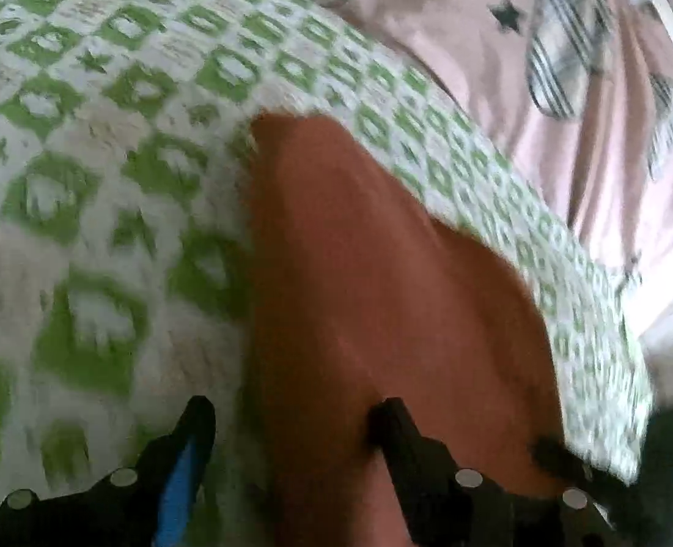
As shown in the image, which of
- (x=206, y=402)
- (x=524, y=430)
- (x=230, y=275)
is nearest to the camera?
(x=206, y=402)

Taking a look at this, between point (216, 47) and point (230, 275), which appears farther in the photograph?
point (216, 47)

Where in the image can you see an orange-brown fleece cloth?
(365, 293)

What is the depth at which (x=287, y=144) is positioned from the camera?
17.8 cm

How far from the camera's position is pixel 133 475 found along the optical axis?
0.222 ft

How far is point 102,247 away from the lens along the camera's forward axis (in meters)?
0.129

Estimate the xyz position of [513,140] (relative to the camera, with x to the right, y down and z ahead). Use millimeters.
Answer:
(250, -189, 467)

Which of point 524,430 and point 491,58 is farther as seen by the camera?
point 491,58

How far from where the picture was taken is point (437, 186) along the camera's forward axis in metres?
0.329

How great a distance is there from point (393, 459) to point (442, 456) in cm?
1.7

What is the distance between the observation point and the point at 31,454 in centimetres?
7.9

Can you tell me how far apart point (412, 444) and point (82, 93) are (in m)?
0.221

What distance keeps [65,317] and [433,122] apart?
15.42 inches

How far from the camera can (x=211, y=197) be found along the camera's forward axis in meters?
0.177

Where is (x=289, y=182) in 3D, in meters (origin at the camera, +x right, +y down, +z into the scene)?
(-0.021, -0.041, 0.167)

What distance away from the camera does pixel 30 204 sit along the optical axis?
0.375ft

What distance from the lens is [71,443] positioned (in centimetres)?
9.0

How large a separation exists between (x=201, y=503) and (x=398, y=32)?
1.490ft
